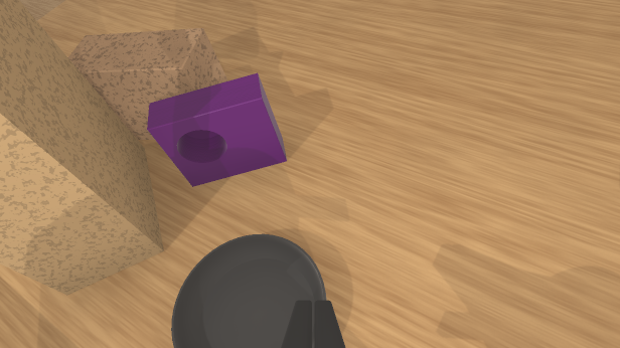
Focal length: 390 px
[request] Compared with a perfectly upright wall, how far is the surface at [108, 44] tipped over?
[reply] About 90°
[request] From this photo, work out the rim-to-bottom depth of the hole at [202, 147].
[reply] About 2.3 centimeters
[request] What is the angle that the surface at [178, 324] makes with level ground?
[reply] About 78°
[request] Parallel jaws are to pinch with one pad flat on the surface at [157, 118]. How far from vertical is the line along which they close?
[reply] About 0°
